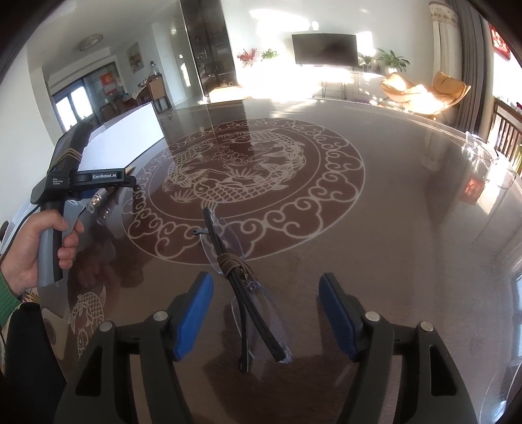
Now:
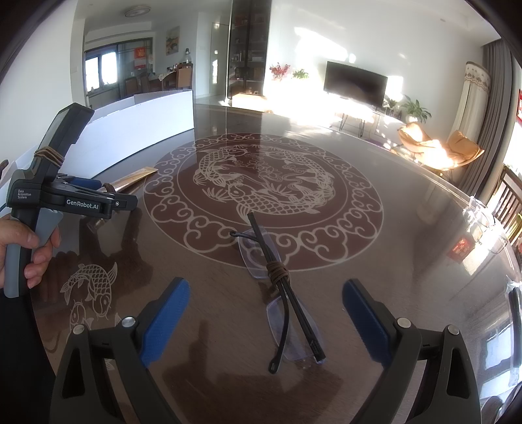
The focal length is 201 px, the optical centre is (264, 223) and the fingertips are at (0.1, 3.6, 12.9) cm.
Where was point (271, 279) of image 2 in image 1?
[223, 275]
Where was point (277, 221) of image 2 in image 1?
[242, 208]
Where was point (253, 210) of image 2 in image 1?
[217, 203]
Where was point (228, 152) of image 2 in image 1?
[195, 151]
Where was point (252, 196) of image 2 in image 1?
[216, 188]
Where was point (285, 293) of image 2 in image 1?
[236, 289]
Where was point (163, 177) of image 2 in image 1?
[137, 194]
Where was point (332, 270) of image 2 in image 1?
[305, 248]
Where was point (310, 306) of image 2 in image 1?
[281, 294]
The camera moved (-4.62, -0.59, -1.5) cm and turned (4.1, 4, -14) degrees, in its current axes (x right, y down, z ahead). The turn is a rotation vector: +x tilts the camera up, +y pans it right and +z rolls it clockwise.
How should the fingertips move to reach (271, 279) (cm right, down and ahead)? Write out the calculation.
In image 1: (223, 275)
Lens distortion: small
Without the rotation = (223, 275) rotated by (-4.1, -4, 14) degrees = (194, 278)
Disparity in x = 194 - 271 = -77 px
Pixels from centre = 194 - 264 = -70 px
Depth = (focal length · move right - pixels from centre · move ahead) / disparity = (201 · (-4.62) - (-70) · (-1.5)) / (-77) = (-928.62 - 105) / (-77) = -1033.62 / (-77) = 13.4 cm
Right of the camera = (x - centre x) · depth / focal length = (271 - 264) · 13.4 / 201 = 0.5 cm
Down from the camera = (y - centre y) · depth / focal length = (279 - 223) · 13.4 / 201 = 3.7 cm
Offset = (right, down, depth) - fingertips = (0.5, 3.7, 13.4) - (0.1, 3.6, 12.9) = (0.4, 0.1, 0.5) cm
Is that point where the fingertips would close? yes
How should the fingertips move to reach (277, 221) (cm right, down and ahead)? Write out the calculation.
In image 1: (242, 208)
Lens distortion: small
Without the rotation = (242, 208) rotated by (-4.1, -4, 14) degrees = (230, 216)
Disparity in x = 230 - 277 = -47 px
Pixels from centre = 230 - 264 = -34 px
Depth = (focal length · move right - pixels from centre · move ahead) / disparity = (201 · (-4.62) - (-34) · (-1.5)) / (-47) = (-928.62 - 51) / (-47) = -979.62 / (-47) = 20.8 cm
Right of the camera = (x - centre x) · depth / focal length = (277 - 264) · 20.8 / 201 = 1.3 cm
Down from the camera = (y - centre y) · depth / focal length = (221 - 223) · 20.8 / 201 = -0.2 cm
Offset = (right, down, depth) - fingertips = (1.3, -0.2, 20.8) - (0.1, 3.6, 12.9) = (1.2, -3.8, 7.9) cm
Is that point where the fingertips would close? no
